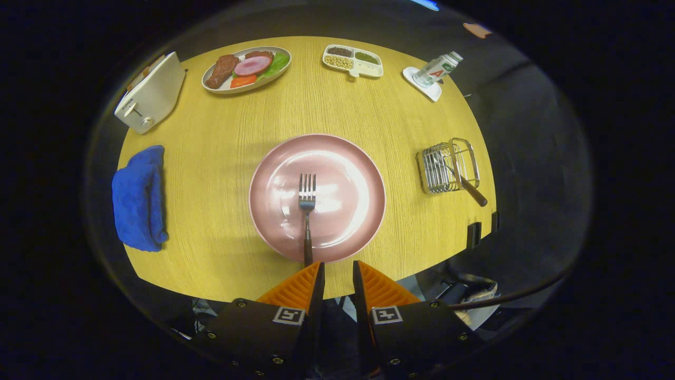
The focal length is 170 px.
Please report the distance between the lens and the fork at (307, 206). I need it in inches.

About 9.9in

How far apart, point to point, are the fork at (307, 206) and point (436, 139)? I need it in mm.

About 357mm

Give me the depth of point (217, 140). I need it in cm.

About 22.9cm

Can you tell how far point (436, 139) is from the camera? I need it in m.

About 0.362m

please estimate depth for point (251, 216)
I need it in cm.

About 20.5cm

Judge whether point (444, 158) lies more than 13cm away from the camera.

Yes

